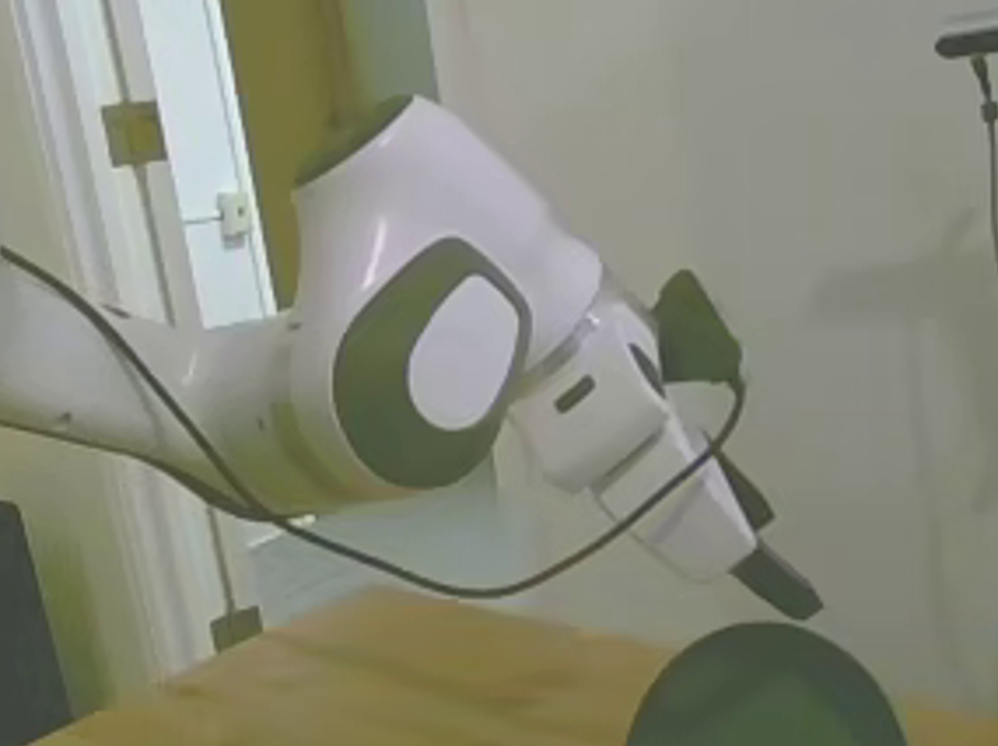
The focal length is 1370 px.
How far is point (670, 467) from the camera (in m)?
0.62
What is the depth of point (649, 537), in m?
0.64
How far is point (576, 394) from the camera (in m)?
0.64
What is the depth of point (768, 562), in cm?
70.8
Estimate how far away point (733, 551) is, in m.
0.65
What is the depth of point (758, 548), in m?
0.70
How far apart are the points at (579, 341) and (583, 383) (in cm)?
2.0
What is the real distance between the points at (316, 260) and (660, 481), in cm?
18.2
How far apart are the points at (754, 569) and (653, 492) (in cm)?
10.8
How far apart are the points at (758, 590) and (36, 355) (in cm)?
37.1
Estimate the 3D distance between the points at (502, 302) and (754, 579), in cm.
21.7
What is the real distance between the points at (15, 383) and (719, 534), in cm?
31.4
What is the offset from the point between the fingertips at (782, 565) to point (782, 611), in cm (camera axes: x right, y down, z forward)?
-0.7, 2.0, -4.8
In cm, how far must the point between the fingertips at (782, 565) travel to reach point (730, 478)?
5.9
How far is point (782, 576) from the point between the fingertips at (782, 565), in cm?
6.6
